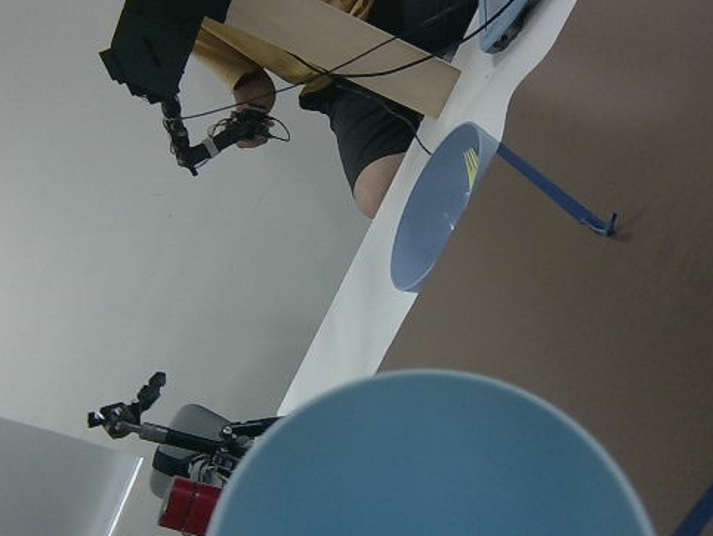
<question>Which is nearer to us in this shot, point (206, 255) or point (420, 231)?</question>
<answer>That would be point (420, 231).</answer>
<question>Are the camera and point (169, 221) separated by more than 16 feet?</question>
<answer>nope</answer>
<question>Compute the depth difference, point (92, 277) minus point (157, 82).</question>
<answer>4.5 feet behind.</answer>
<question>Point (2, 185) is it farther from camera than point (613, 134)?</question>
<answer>yep</answer>
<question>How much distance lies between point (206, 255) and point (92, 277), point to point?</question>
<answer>Estimated: 1.3 feet.</answer>
